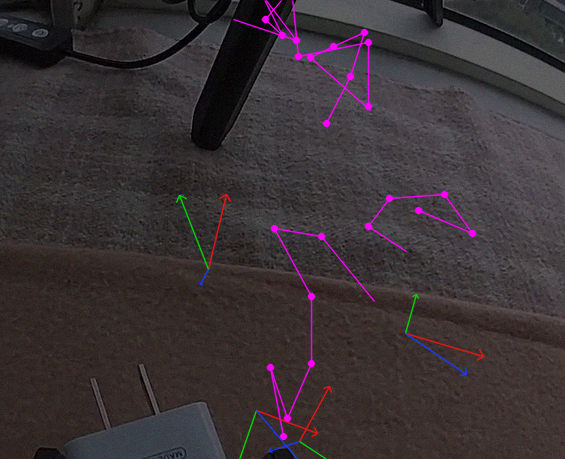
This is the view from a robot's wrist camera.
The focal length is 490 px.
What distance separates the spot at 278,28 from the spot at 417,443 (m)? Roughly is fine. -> About 0.15 meters.
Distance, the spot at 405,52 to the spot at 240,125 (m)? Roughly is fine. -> About 0.14 meters.
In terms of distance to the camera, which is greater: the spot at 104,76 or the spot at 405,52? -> The spot at 405,52.
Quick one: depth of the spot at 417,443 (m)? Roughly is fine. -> About 0.14 meters.
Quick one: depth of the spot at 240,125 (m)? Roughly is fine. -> About 0.21 meters.
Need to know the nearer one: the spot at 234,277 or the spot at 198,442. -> The spot at 198,442.
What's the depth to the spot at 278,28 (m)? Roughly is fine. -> About 0.18 meters.
